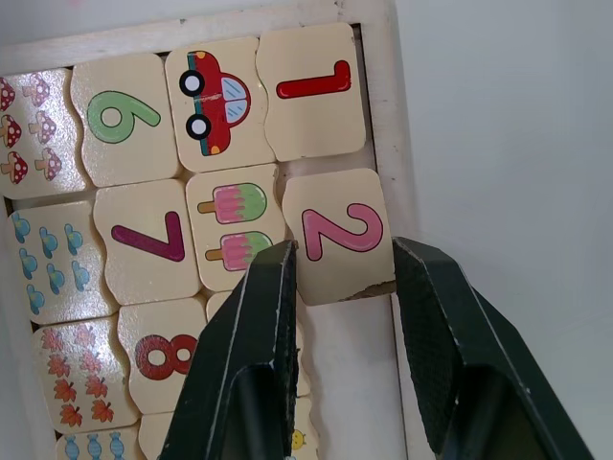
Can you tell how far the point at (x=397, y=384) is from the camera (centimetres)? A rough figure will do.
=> ~12 cm.
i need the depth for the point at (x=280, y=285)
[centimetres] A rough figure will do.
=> ~8 cm.
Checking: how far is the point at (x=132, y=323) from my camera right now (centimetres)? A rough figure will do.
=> ~12 cm.
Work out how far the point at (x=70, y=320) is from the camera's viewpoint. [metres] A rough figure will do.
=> ~0.12 m.
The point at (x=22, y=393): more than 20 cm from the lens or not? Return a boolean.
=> False
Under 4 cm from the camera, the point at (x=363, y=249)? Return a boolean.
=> False
